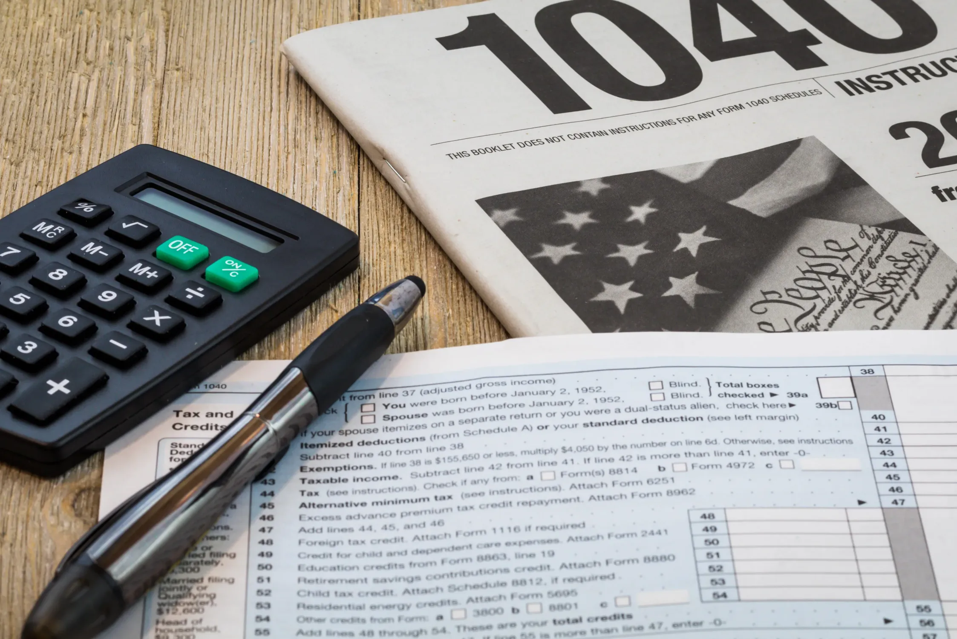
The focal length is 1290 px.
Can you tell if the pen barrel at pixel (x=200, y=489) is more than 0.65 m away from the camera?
nope

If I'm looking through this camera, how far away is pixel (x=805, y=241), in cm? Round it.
Somewhere near 37 cm.

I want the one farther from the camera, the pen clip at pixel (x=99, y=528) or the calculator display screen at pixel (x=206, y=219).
The calculator display screen is more distant.

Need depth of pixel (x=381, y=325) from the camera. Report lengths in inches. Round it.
13 in or so.

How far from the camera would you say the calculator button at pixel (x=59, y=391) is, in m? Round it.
Close to 0.31 m.

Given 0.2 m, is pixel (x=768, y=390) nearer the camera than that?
nope

